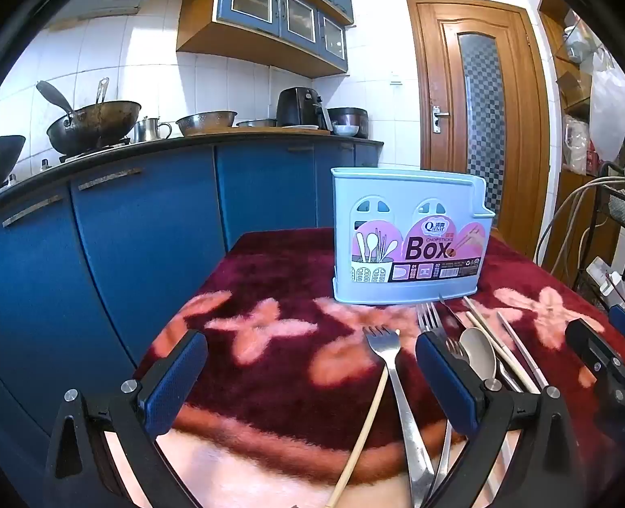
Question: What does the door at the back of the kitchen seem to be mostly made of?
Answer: Wood, with a glass panel

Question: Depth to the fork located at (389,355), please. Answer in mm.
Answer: 173 mm, roughly.

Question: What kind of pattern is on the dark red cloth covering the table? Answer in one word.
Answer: Floral

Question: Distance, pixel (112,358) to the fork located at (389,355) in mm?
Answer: Close to 618 mm.

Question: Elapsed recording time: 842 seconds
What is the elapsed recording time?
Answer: The elapsed recording time is 842 seconds.

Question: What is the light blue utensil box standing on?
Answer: The cloth-covered table

